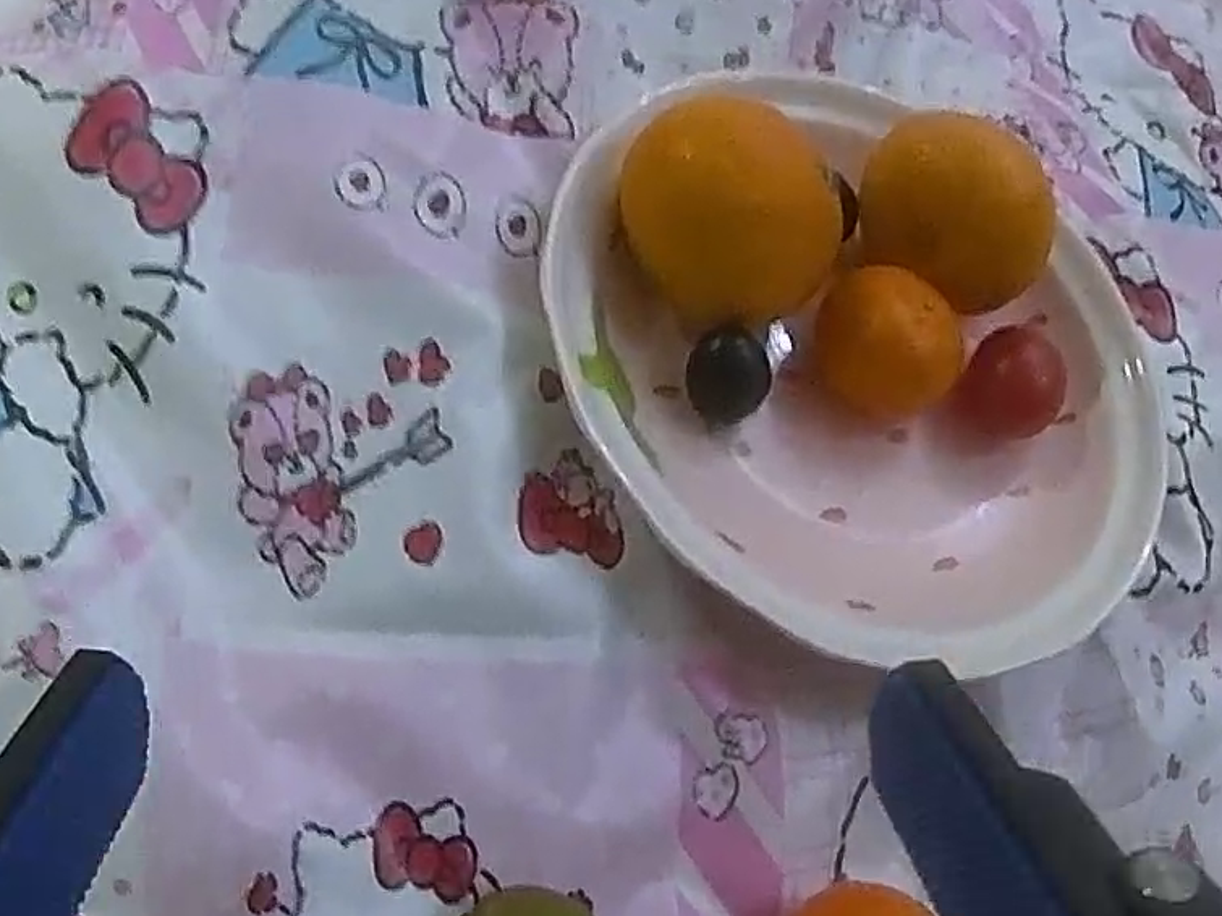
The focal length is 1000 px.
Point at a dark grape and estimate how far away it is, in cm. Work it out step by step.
Location: (727, 363)
Opposite edges: (729, 326), (729, 424)
Span in pixels = 424 - 326 = 98 px
Physical span: about 2.6 cm
Depth = focal length * physical span / span in pixels = 1000 * 2.6 / 98 = 26.5 cm
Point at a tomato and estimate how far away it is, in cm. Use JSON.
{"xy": [1015, 377], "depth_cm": 26.3}
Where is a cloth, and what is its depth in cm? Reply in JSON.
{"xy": [34, 313], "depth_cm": 22.1}
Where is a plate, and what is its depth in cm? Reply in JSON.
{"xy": [889, 546], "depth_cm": 25.4}
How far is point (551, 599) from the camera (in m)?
0.22
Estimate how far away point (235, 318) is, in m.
0.23
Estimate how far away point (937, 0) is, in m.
0.36
